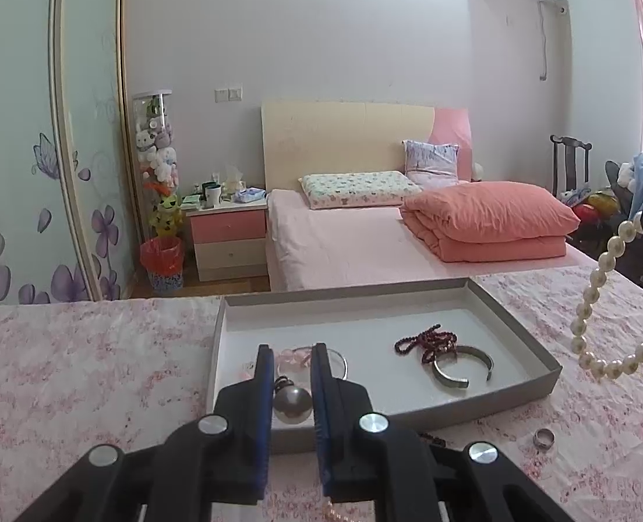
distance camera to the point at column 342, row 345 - 0.38 m
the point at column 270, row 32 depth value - 1.91 m
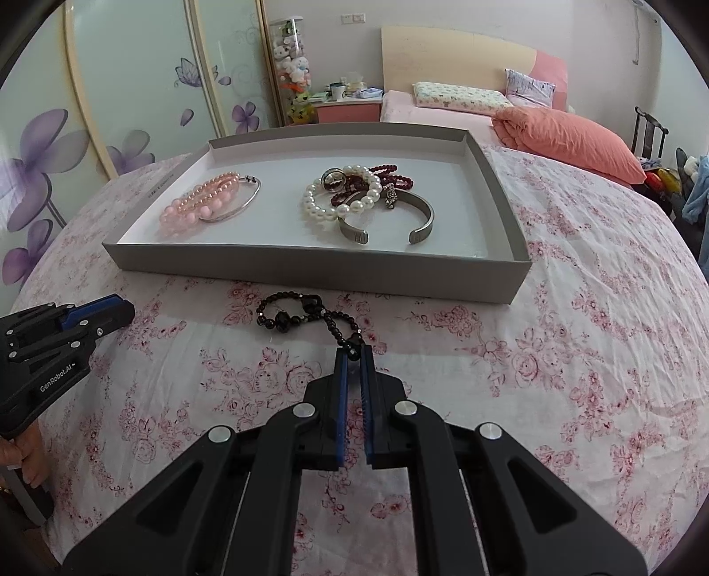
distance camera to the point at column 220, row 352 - 0.13 m
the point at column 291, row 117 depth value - 1.76 m
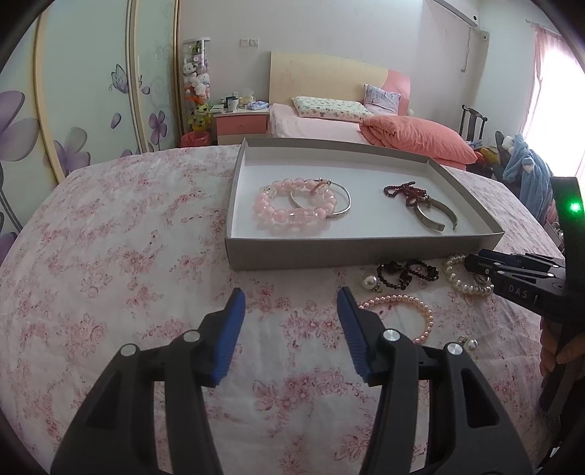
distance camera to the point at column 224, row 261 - 0.18 m
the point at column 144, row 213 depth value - 0.21 m
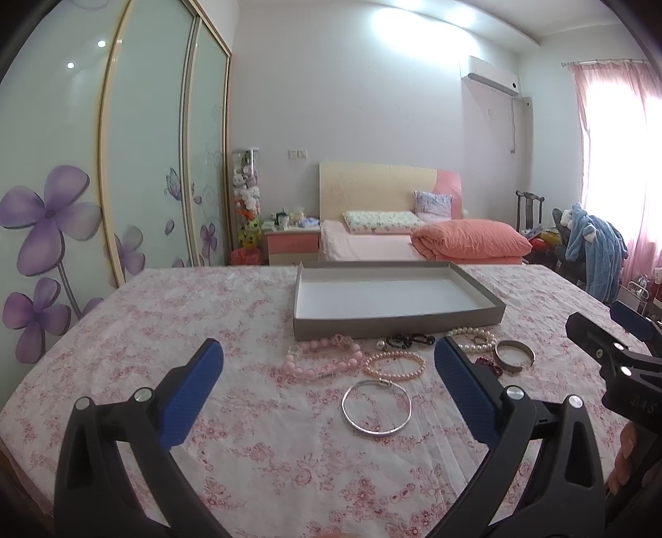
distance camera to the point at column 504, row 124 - 2.15 m
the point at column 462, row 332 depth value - 0.33 m
